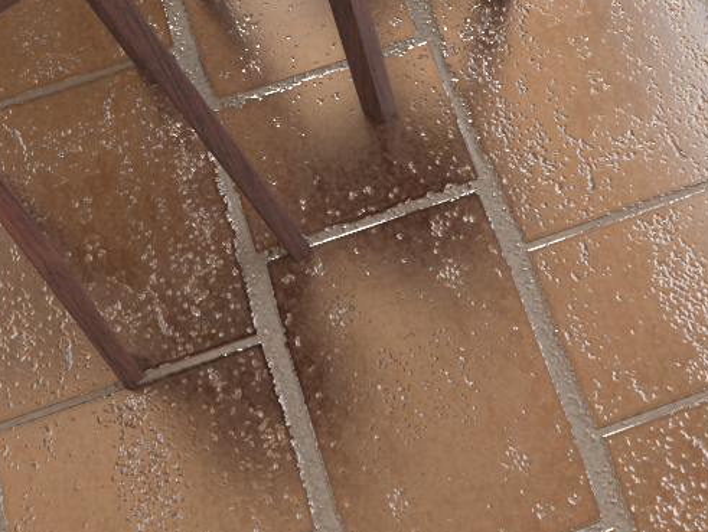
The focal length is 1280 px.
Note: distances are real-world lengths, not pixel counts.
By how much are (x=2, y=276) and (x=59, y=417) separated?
9.7 inches

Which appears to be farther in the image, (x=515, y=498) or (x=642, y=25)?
(x=642, y=25)

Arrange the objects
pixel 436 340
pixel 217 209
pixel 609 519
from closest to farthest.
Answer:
pixel 609 519
pixel 436 340
pixel 217 209

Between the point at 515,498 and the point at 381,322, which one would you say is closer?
the point at 515,498

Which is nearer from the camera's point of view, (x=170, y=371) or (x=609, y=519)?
(x=609, y=519)

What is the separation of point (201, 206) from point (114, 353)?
291 mm

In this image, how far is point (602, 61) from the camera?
78.5 inches

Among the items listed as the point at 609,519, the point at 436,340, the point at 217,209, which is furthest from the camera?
the point at 217,209

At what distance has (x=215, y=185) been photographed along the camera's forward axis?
2005 mm

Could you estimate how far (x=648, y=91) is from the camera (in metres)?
1.97

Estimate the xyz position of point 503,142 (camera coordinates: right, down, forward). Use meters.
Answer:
(0.23, -0.19, 1.97)

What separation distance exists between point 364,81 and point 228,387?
50 centimetres

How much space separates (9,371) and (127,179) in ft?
1.10

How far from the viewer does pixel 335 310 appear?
6.25ft

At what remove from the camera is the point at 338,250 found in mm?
1939

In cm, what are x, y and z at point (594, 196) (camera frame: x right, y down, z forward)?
(36, -10, 191)

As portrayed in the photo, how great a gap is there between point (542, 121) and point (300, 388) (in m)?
0.55

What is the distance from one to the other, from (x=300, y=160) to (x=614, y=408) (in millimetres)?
617

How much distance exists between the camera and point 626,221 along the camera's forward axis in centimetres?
189

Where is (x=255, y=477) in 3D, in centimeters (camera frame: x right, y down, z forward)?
(-14, 30, 183)

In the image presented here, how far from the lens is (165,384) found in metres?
1.90

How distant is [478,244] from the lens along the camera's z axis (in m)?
1.91

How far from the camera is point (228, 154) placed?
5.44ft
